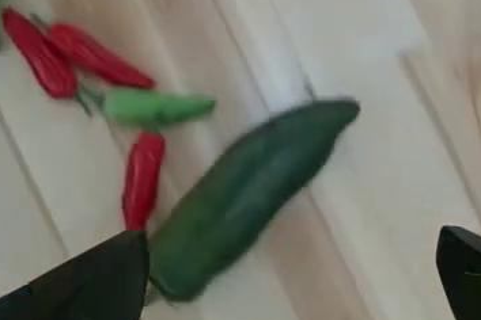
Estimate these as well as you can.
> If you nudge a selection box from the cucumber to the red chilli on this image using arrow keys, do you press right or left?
left
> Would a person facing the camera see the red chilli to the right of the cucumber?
yes
